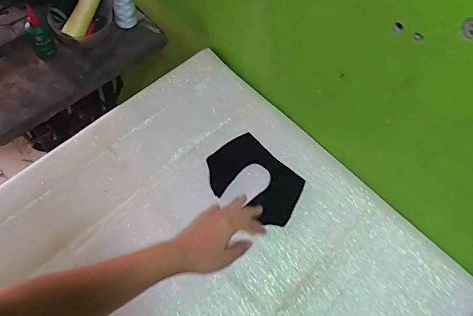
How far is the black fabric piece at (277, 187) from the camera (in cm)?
66.4
